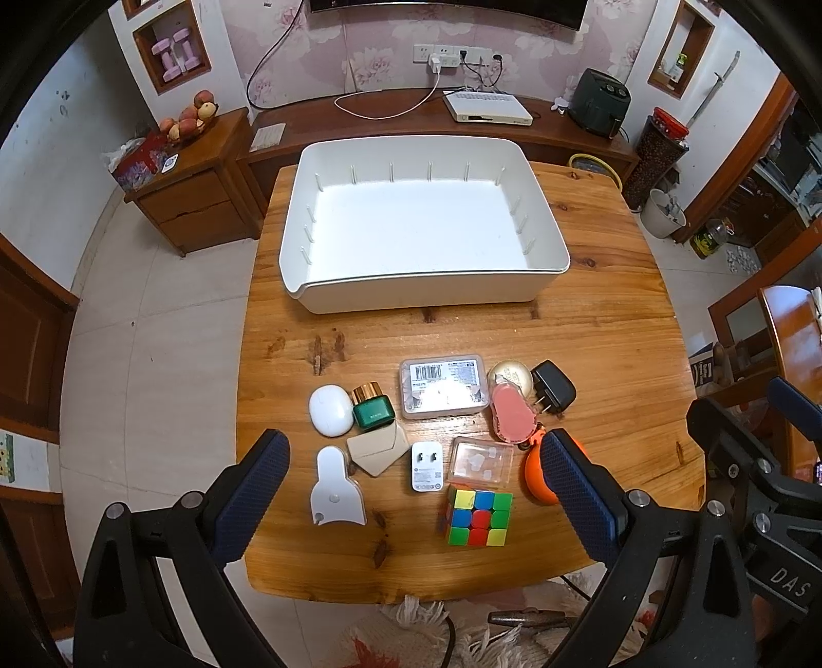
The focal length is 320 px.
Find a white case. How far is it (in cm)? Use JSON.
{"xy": [330, 410], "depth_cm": 29.5}
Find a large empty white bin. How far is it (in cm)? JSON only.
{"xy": [427, 229], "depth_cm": 39.8}
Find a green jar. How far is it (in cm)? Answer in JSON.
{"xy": [371, 407], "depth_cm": 28.2}
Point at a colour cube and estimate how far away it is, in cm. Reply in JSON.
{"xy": [477, 517], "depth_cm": 23.6}
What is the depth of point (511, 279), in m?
0.30
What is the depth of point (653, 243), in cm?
122.8
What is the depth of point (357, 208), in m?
0.41
